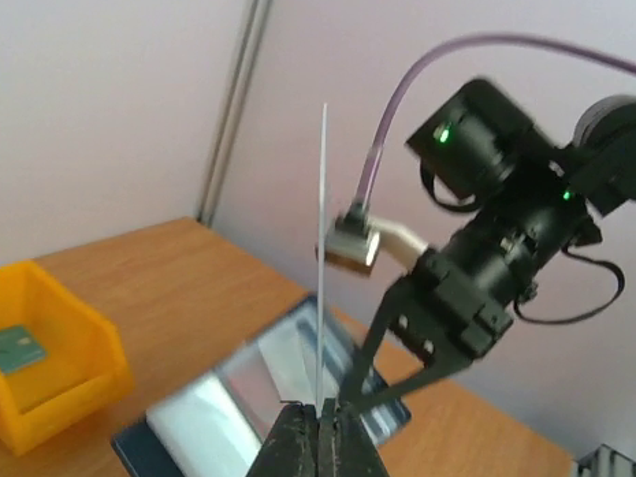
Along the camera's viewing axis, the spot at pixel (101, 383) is 50cm out.
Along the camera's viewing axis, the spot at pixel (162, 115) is 78cm out.
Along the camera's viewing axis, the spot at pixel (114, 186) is 77cm out.
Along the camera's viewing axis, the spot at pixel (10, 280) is 55cm out.
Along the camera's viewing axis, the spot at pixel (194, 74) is 79cm out.
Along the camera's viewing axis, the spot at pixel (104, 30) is 63cm out.
